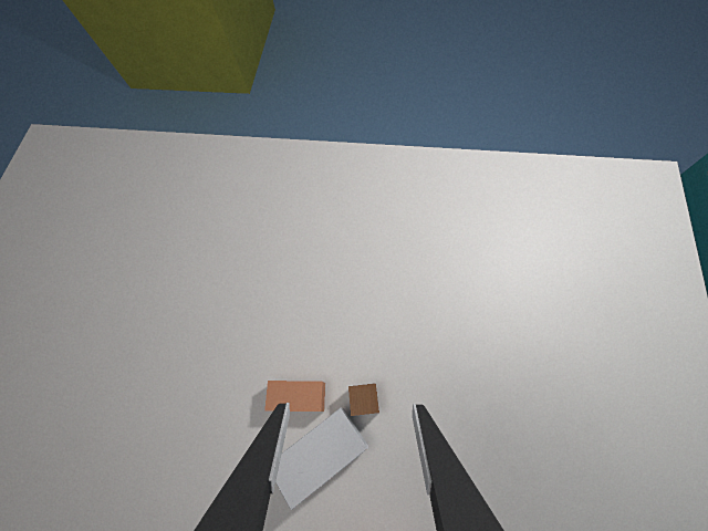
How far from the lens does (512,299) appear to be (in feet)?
1.624

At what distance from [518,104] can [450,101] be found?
0.285 meters

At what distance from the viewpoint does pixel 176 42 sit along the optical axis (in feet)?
4.920

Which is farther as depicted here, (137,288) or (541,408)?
(137,288)

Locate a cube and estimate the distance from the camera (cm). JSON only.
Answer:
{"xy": [363, 399], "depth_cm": 43.0}

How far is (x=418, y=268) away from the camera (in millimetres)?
521

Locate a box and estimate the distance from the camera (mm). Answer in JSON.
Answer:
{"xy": [319, 457], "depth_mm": 408}

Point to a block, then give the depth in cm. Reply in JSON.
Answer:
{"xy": [295, 395], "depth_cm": 44.3}

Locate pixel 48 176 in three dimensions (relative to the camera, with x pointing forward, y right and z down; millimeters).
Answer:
(629, -524, -152)

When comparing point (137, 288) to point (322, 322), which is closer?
point (322, 322)

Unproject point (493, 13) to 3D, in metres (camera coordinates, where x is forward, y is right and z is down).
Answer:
(1.793, 0.683, -1.228)

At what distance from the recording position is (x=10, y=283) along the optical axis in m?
0.557

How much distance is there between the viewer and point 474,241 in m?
0.530

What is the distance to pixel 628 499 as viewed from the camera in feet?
1.326

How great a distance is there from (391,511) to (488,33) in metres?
2.008

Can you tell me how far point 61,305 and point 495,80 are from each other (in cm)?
176.4

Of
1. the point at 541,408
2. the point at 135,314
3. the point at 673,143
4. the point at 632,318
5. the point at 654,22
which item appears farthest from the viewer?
the point at 654,22

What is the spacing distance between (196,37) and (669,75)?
1.991 meters

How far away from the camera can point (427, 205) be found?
1.827 ft

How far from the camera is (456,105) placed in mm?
1600
